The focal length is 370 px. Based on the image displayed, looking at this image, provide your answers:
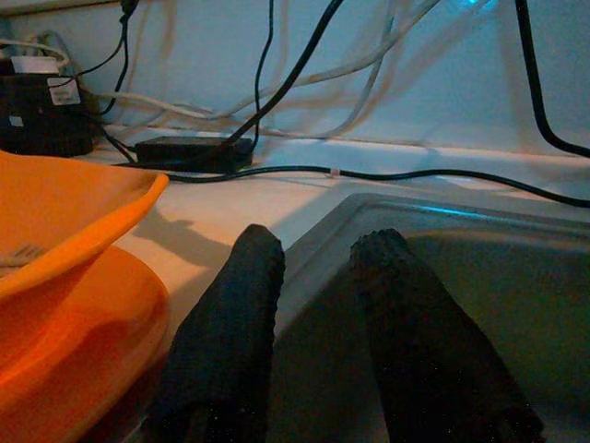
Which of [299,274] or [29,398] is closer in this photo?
[29,398]

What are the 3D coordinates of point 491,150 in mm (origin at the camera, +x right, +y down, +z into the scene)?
(179, -59, 330)

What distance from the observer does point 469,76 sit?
31.8 cm

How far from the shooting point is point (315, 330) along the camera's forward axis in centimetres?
18.8

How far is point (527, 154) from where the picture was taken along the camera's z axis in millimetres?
319

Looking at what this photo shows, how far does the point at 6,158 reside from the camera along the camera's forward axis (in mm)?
206

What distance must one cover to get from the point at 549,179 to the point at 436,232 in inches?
4.95

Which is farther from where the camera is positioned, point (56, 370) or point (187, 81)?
point (187, 81)

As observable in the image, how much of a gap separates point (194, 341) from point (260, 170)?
0.34 m

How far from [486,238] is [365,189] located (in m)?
0.12

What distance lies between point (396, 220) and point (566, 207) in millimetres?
142

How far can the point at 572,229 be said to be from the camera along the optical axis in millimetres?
256

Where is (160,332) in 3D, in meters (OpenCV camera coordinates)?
(-0.049, 0.043, 0.136)

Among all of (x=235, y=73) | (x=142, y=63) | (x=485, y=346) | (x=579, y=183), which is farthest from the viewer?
(x=142, y=63)

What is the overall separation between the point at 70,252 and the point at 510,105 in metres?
0.34

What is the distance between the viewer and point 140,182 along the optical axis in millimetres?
162

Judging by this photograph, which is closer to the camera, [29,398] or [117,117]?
[29,398]

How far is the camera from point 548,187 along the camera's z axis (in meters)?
0.30

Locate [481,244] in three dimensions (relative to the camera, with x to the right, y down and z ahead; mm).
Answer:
(132, 19, 257)

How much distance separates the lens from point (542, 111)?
0.24m

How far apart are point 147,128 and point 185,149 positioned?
12.5cm

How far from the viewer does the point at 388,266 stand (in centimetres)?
8.2

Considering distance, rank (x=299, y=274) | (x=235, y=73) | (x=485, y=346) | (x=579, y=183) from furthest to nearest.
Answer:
1. (x=235, y=73)
2. (x=579, y=183)
3. (x=299, y=274)
4. (x=485, y=346)
